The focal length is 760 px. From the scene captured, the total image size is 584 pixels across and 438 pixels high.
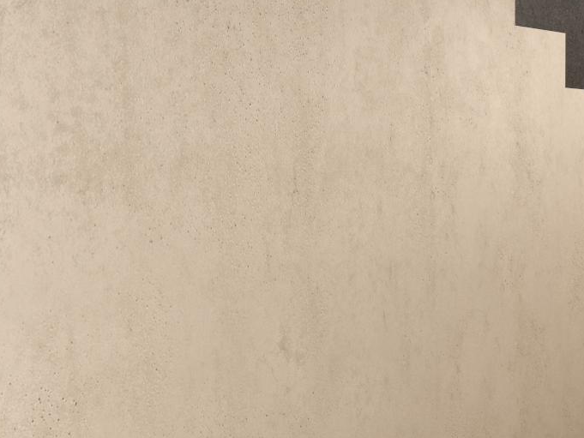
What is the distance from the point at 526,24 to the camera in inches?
144

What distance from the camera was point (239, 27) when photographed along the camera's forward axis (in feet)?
6.21

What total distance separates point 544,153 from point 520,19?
135 centimetres

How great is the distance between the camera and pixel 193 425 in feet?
6.01

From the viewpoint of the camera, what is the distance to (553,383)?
258 centimetres

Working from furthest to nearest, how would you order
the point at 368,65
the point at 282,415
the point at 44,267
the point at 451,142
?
the point at 451,142 > the point at 368,65 > the point at 282,415 > the point at 44,267

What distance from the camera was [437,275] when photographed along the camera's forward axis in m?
2.27

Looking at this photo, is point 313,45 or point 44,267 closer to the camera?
point 44,267

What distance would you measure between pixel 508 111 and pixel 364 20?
0.62 meters

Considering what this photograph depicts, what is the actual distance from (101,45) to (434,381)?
4.41 ft

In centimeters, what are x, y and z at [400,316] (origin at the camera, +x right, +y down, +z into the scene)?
(32, 28, 219)

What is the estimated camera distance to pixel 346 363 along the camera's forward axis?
209 centimetres

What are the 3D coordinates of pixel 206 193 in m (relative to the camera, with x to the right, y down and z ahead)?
(-0.21, -0.06, 1.85)

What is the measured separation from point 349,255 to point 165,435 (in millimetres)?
689

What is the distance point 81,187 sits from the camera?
1.68 m

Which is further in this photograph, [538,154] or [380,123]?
[538,154]

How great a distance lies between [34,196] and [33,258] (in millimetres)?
132

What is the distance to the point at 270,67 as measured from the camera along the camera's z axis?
76.5 inches

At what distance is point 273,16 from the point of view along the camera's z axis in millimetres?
1946

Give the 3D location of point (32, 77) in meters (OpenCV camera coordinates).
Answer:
(-0.55, -0.30, 1.62)

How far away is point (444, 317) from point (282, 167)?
2.38ft

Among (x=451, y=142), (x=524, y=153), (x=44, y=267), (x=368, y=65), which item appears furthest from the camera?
(x=524, y=153)

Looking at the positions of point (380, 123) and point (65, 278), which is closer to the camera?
point (65, 278)
